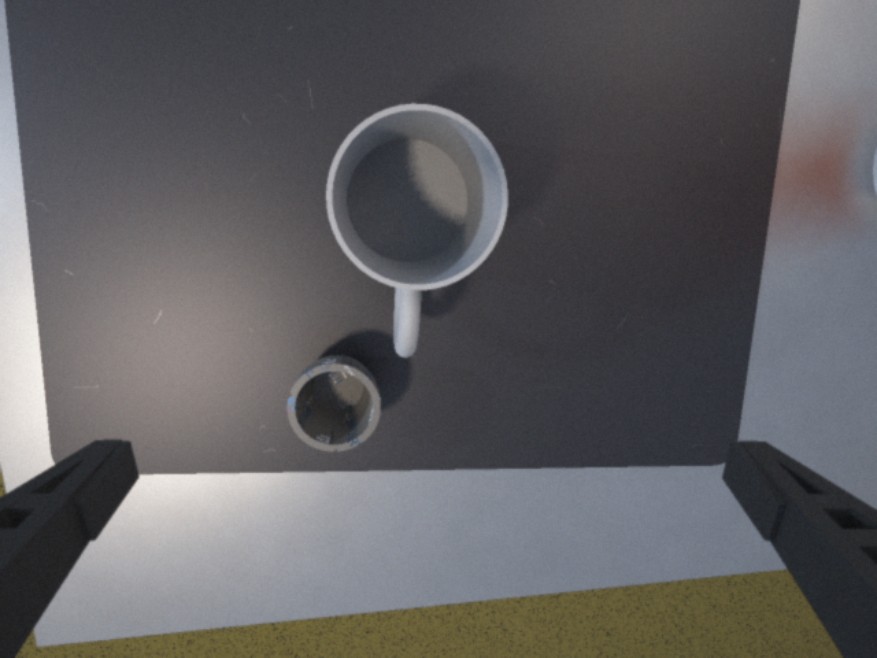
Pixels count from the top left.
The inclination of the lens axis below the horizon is 77 deg.
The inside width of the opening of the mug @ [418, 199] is 7.1 cm.
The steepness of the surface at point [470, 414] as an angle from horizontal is 0 deg.
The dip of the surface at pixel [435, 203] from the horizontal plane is 0 deg.
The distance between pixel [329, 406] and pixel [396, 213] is 11.8 cm.
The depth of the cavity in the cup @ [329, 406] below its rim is 3.7 cm.
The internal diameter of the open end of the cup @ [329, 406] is 4.0 cm.
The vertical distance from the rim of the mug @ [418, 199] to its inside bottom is 7.8 cm.
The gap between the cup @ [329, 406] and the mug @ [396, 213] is 2.2 cm.
